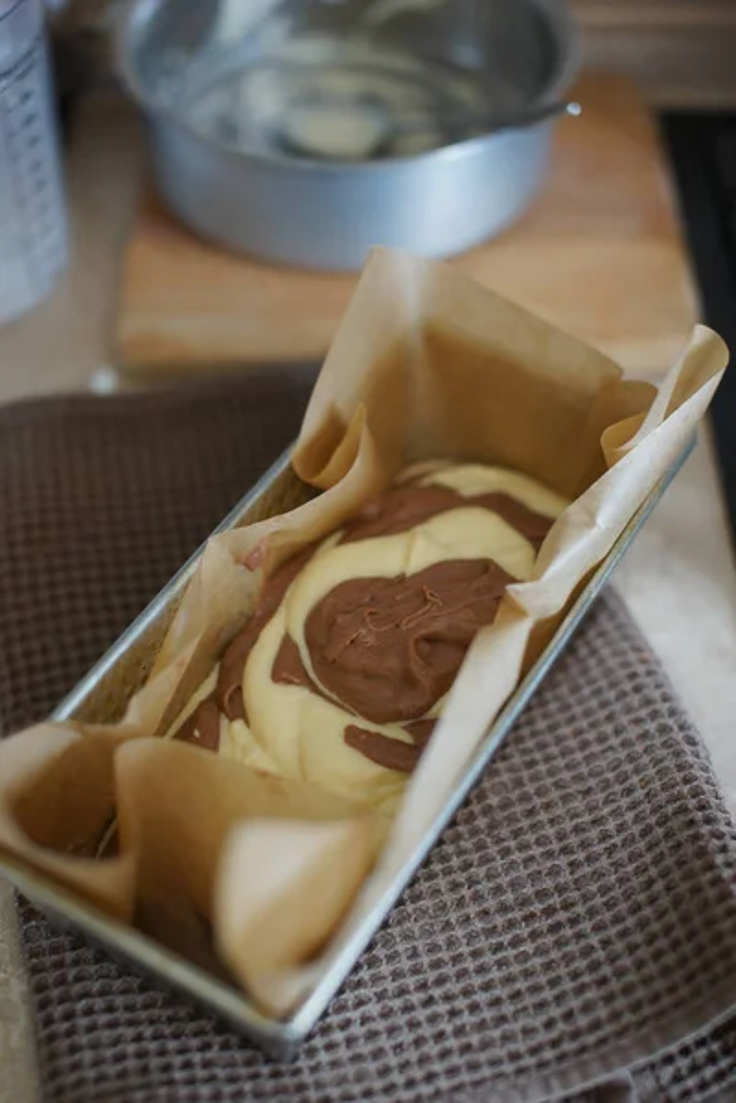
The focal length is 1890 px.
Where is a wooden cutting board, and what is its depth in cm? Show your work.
Pixel: (536, 263)
Edge pixels: (116, 324), (674, 225)
Size in the image = sqrt((674 - 116)^2 + (324 - 225)^2) = 567 px
Physical size ≈ 28.6 cm
Depth = focal length * physical size / size in the image = 1890 * 28.6 / 567 = 95.3 cm
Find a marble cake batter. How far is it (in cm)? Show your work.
Pixel: (374, 631)
Edge pixels: (249, 763), (521, 477)
Size in the image = sqrt((521 - 249)^2 + (763 - 477)^2) = 395 px
Physical size ≈ 15.0 cm
Depth = focal length * physical size / size in the image = 1890 * 15.0 / 395 = 71.8 cm
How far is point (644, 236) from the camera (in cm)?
97.4
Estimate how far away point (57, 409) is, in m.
0.877
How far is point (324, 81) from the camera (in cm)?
99.9
